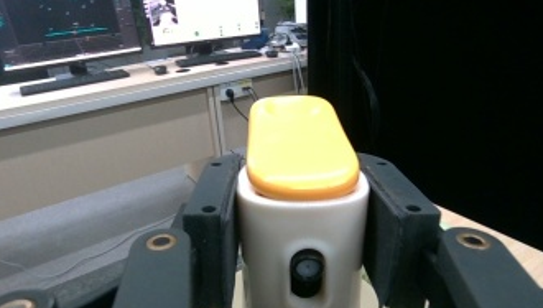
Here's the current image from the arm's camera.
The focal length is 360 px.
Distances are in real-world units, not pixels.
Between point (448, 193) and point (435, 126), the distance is 0.9 feet.
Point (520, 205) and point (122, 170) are 5.1 feet apart.
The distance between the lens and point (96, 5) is 5.5 feet.
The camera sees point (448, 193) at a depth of 4.4 feet.
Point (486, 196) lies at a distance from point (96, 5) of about 6.1 feet.
